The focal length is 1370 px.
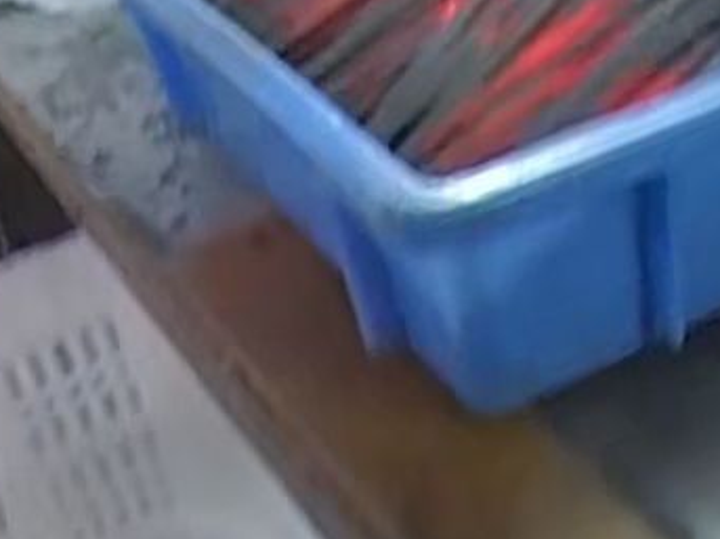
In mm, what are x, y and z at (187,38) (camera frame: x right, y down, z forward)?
(-50, -69, 420)

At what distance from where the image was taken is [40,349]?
0.740 m

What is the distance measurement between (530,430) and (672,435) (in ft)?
0.120

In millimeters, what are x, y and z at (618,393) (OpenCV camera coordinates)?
(68, 33, 360)

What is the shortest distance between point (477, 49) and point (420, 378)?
0.094 metres

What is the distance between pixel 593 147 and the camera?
31.0 cm

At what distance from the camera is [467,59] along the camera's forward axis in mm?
386

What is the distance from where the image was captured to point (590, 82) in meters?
0.349

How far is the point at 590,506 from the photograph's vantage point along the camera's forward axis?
1.080 ft

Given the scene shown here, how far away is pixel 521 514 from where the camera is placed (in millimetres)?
333

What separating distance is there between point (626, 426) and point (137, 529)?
1.709 feet

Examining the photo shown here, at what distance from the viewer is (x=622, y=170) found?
314 mm

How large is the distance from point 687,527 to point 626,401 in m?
0.049

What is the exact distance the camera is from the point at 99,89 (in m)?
0.595

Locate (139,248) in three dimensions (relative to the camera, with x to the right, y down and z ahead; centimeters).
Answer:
(-7.3, -0.8, 48.3)

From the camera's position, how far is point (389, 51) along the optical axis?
0.410m
